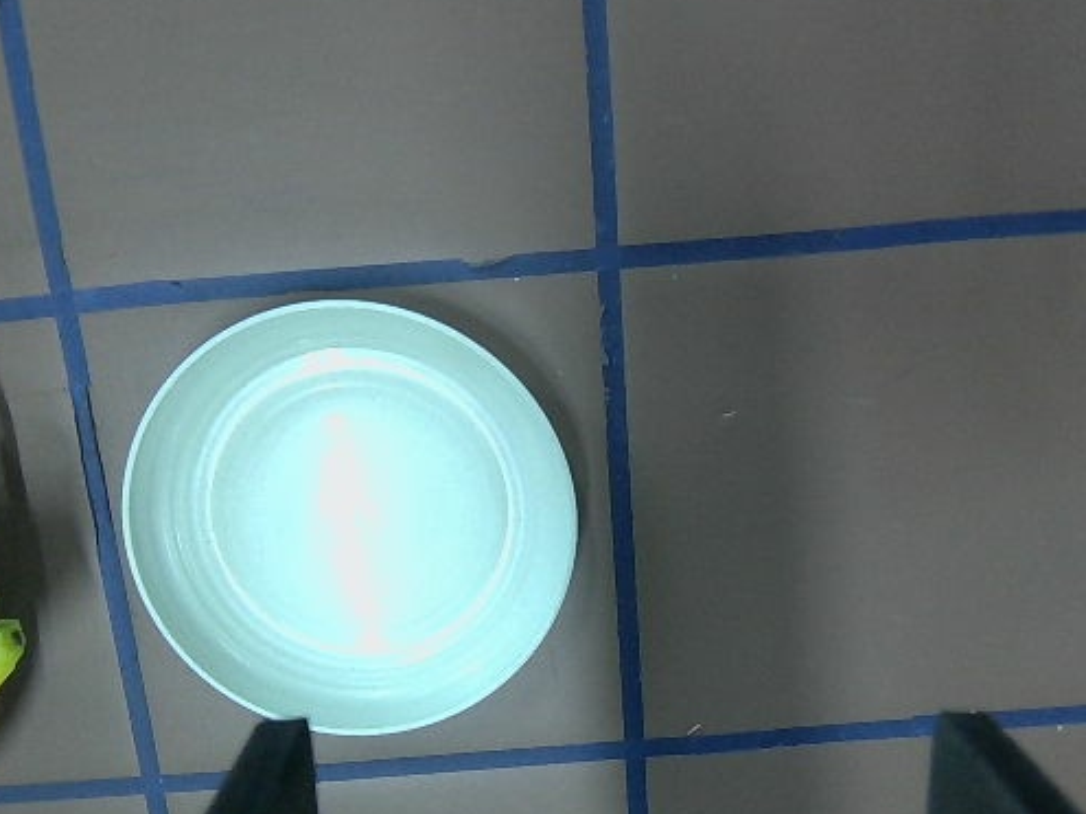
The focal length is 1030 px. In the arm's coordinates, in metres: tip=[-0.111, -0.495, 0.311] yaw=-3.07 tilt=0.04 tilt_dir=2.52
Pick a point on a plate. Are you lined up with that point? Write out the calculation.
Plate: at (351, 519)
Going straight down, the gripper lands at: (568, 418)
Error right in the image ≈ -0.099 m
Error up in the image ≈ -0.044 m
Image right, in the arm's axes = (cos(yaw), sin(yaw)) = (cos(-3.07), sin(-3.07)) = (-0.997, -0.072)
Image up, in the arm's axes = (-sin(yaw), cos(yaw)) = (0.072, -0.997)
Move = error right × image right + error up × image up = -0.099 × (-0.997, -0.072) + (-0.044) × (0.072, -0.997) = (0.096, 0.051) m
Goal = tip + move = (-0.111, -0.495) + (0.096, 0.051) = (-0.015, -0.444) m
Length of the move = √(0.096² + 0.051²) = 0.109 m
Lined up (within 0.02 m)? 0.109 ≥ 0.02, so no
